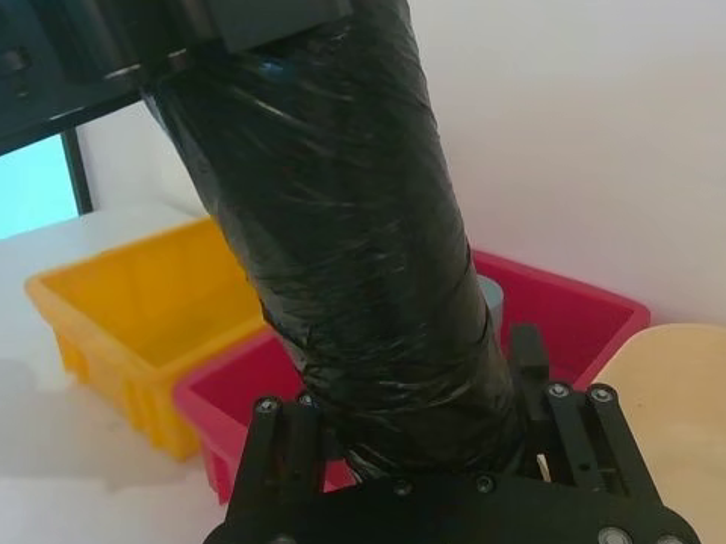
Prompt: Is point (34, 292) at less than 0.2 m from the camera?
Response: No

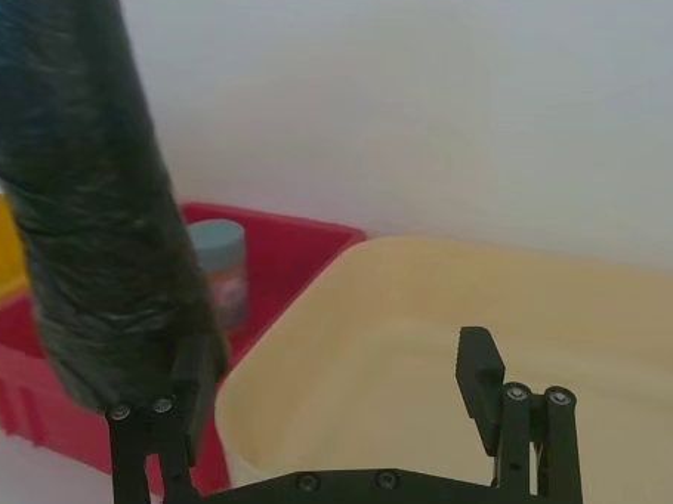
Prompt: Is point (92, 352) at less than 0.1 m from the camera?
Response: No

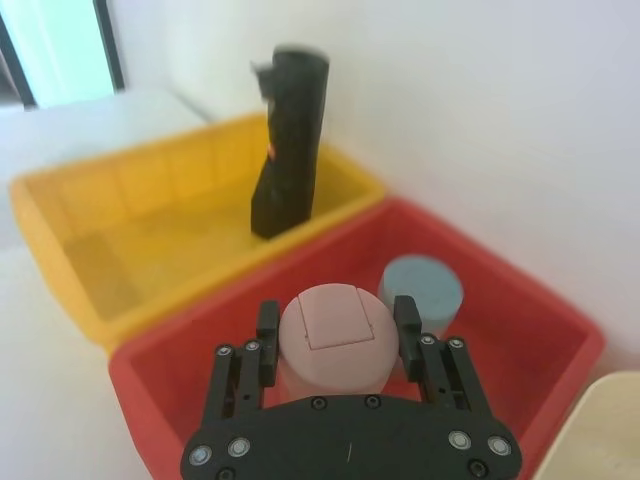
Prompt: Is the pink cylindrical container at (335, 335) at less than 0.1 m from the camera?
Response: No

